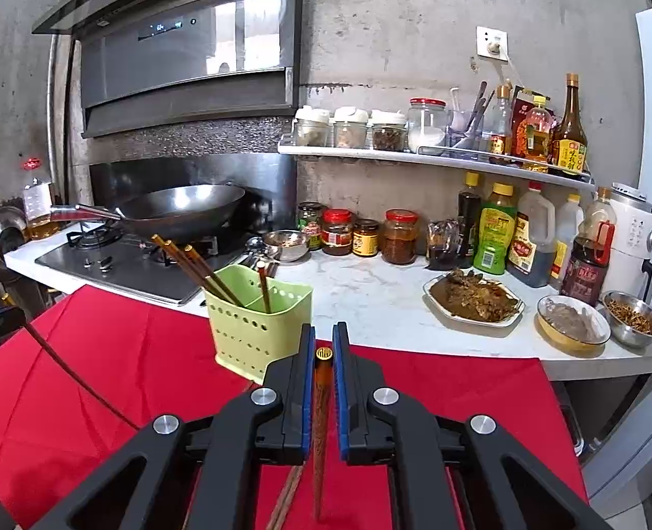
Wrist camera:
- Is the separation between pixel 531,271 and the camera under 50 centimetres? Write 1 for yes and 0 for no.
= 0
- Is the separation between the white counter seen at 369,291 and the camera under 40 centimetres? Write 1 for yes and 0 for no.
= 0
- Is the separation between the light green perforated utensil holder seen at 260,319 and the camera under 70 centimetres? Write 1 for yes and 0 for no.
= 1
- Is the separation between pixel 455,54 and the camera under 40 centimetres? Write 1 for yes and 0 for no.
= 0
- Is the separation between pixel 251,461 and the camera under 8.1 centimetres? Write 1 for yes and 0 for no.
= 1
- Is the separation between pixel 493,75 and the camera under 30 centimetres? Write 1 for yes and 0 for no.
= 0
